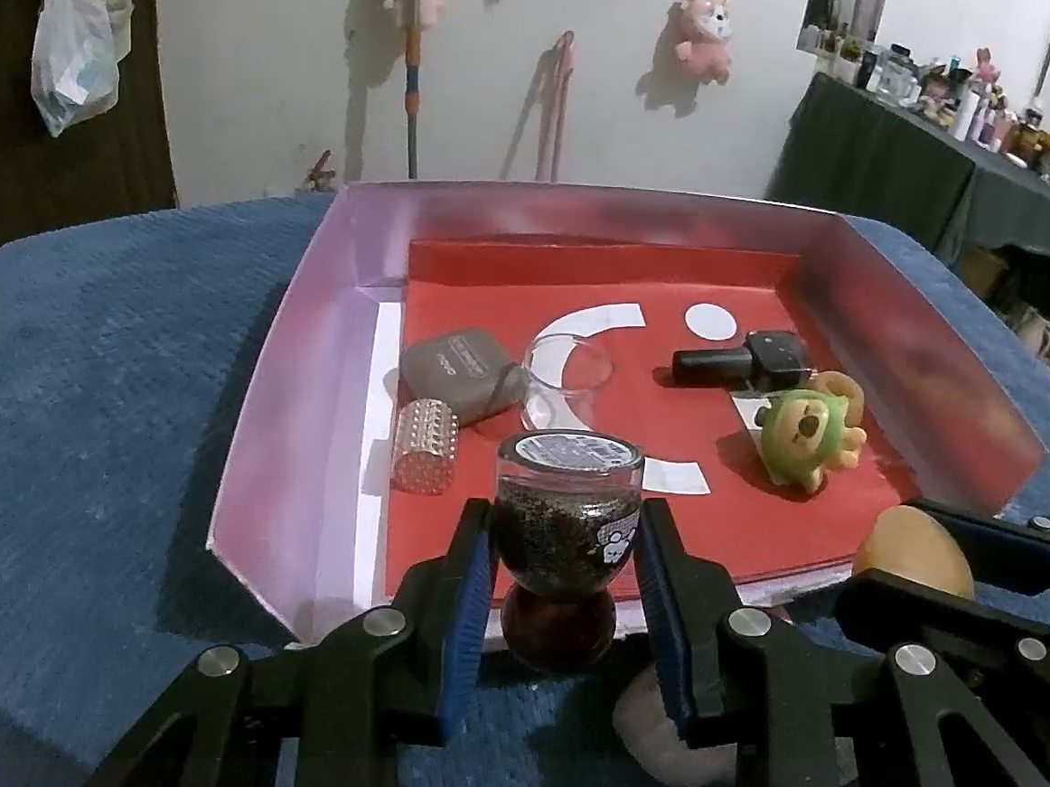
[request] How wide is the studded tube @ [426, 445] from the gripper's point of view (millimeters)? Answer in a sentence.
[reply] Edge to edge, the studded tube @ [426, 445] spans 25 mm.
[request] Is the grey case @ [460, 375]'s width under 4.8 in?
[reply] yes
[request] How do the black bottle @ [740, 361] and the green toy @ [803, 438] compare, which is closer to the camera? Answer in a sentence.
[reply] Comparing the black bottle @ [740, 361] with the green toy @ [803, 438], the nearer to the camera is the green toy.
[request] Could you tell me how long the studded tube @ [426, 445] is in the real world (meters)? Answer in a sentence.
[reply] The estimate for the length of the studded tube @ [426, 445] is 0.038 m.
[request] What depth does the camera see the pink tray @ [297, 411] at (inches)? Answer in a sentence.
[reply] The pink tray @ [297, 411] appears at a camera distance of 7.8 in.
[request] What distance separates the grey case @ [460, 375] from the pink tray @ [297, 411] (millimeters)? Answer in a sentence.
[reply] The 3D distance between the grey case @ [460, 375] and the pink tray @ [297, 411] comes to 76 mm.
